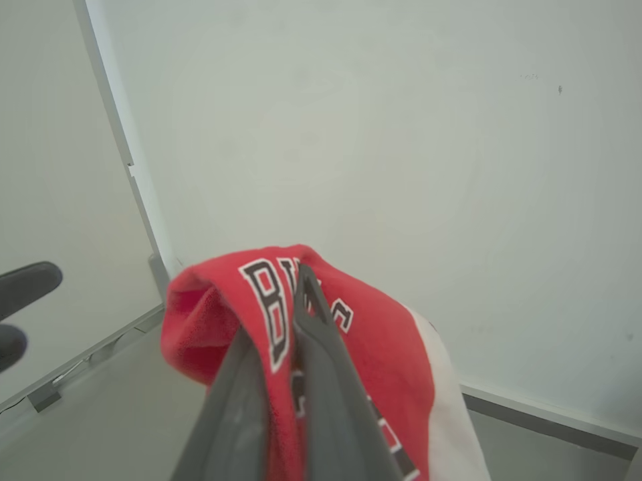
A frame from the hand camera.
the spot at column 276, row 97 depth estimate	0.633 meters.
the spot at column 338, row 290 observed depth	0.120 meters.
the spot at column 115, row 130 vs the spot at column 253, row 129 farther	The spot at column 115, row 130.
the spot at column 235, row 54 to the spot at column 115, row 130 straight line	0.450 meters.
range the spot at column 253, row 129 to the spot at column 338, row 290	0.638 meters.
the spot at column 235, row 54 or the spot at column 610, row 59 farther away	The spot at column 235, row 54.
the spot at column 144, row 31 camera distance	0.735 meters.
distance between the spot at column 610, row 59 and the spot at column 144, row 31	0.851 meters.
